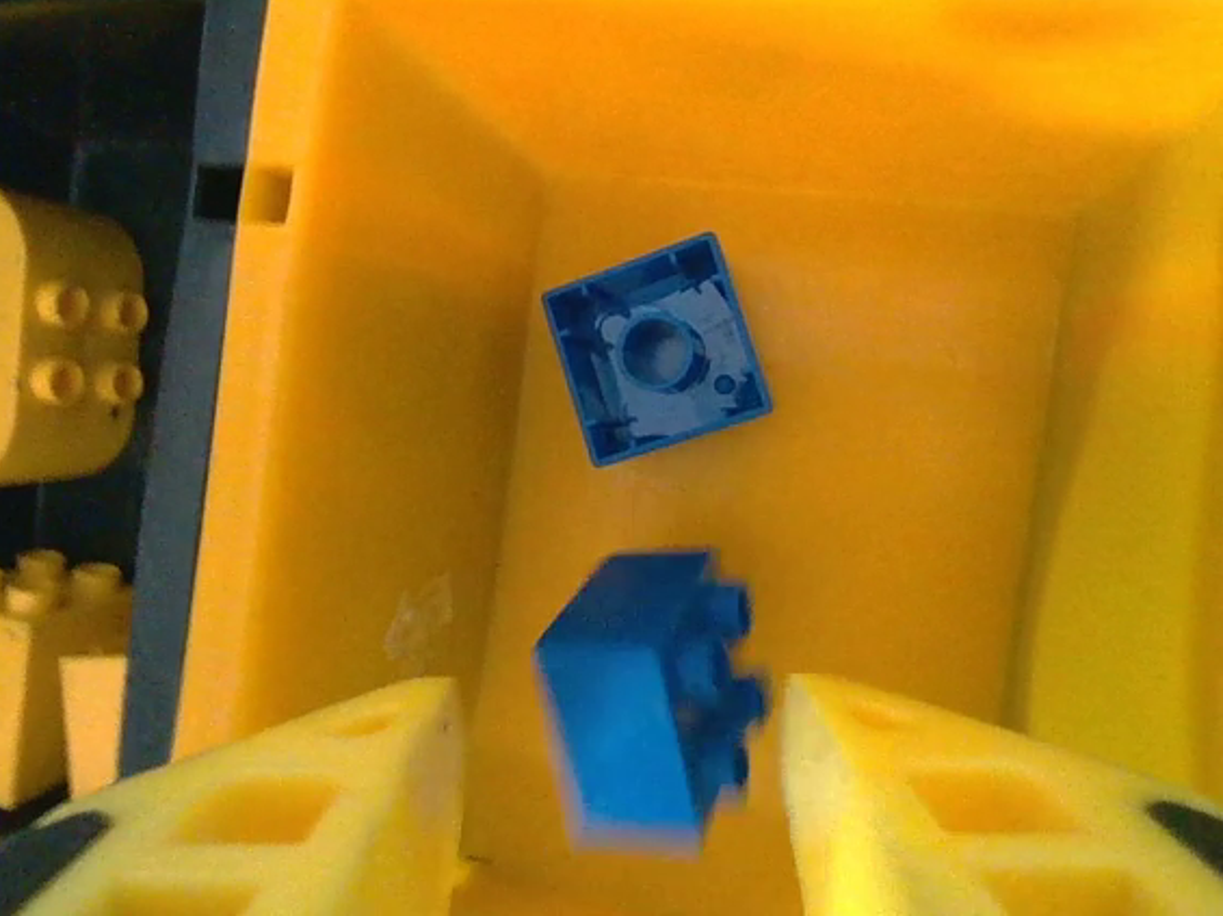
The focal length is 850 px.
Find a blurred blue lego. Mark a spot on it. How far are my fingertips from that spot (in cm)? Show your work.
Where the fingertips would meet: at (620, 720), depth ≈ 9.3 cm
Blurred blue lego: at (650, 724), depth ≈ 11.6 cm
Forward = object depth − fingertip depth = 11.6 − 9.3 = 2.3 cm
Right of the fingertips ≈ 0.4 cm
Down from the fingertips ≈ 0.9 cm
Total distance = √(forward² + right² + down²) = √(2.3² + 0.4² + 0.9²) = 2.5 cm
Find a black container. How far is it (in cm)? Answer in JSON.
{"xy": [76, 7], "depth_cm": 11.7}
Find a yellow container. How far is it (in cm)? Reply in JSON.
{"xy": [382, 310], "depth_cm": 11.7}
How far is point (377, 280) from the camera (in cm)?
11.5
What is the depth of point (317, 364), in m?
0.105
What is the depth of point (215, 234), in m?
0.105
